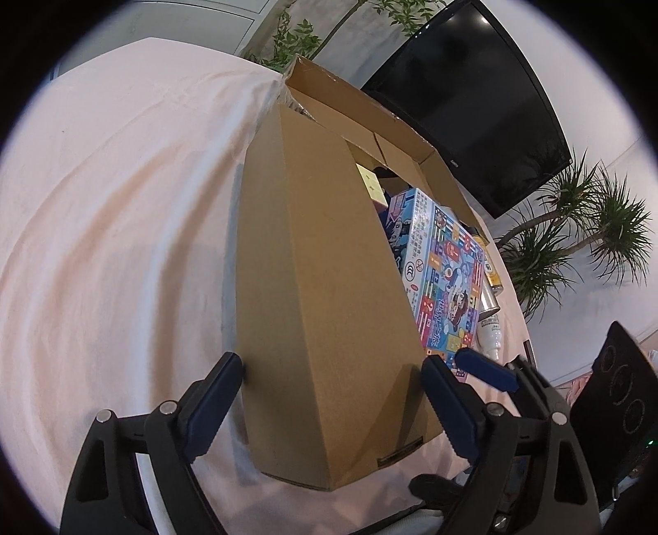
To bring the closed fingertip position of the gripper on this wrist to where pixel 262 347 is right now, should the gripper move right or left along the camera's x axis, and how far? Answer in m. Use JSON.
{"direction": "left", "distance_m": 0.030}

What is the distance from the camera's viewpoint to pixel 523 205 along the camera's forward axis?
1230mm

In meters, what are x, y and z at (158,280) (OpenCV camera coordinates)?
(-0.111, -0.001, 0.135)

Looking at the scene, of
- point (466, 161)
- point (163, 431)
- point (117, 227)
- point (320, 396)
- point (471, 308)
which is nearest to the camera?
point (163, 431)

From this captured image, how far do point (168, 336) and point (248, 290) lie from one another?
2.36 inches

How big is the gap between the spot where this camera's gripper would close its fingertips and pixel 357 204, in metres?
0.09

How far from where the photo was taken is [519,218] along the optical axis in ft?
4.25

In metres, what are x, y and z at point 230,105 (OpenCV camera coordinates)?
(-0.140, -0.244, 0.268)

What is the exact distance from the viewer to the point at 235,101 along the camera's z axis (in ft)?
0.92

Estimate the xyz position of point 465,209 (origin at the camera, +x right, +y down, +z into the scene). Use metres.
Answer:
(0.299, -0.163, 0.494)

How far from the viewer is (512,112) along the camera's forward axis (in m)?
0.70

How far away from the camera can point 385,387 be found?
10.1 centimetres

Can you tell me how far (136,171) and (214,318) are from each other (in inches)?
5.79

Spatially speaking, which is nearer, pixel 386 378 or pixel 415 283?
pixel 386 378

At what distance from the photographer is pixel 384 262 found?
143 millimetres

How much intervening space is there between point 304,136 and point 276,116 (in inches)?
1.47

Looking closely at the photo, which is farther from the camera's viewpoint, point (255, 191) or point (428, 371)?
point (255, 191)

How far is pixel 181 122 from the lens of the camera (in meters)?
0.20

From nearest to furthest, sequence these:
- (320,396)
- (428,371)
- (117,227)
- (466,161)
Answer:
(320,396) < (428,371) < (117,227) < (466,161)

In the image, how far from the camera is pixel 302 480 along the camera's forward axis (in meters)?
0.07

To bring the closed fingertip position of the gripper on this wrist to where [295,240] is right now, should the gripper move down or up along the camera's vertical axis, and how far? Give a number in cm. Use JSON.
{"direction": "up", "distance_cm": 5.3}

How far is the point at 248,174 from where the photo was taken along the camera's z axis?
177 mm

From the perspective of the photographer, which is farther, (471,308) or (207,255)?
(471,308)

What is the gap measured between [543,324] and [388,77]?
174.4 centimetres

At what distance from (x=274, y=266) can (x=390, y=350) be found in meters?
0.07

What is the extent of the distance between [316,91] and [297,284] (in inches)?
21.83

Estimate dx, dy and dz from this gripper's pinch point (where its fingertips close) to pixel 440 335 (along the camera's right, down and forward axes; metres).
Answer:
(0.093, 0.011, 0.069)
